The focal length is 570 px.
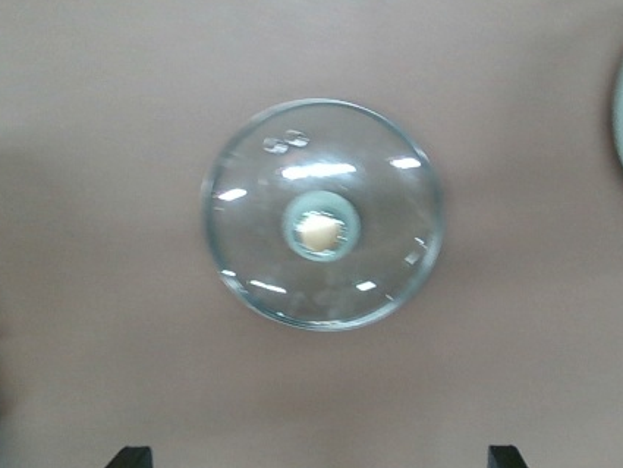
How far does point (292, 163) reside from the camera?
22.26 inches

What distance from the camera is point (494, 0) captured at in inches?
20.49

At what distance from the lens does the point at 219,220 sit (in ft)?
1.917

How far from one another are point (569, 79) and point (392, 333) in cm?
31.4

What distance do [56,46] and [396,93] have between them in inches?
12.69

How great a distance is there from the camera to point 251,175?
1.877ft

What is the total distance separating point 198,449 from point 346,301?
0.248 meters

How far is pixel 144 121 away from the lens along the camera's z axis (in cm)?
56.6

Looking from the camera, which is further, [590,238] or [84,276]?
[84,276]

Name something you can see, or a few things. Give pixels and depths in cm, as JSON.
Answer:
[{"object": "lid", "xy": [323, 234], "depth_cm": 52.7}]

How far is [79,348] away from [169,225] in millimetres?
174

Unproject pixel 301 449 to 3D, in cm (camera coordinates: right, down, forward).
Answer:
(-1.1, 24.8, 65.1)

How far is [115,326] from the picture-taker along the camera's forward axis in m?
0.622

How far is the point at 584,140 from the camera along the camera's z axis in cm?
54.8

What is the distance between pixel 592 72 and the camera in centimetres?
53.1

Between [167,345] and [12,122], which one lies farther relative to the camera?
[167,345]

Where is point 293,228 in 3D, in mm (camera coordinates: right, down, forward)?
(-16, -5, 546)
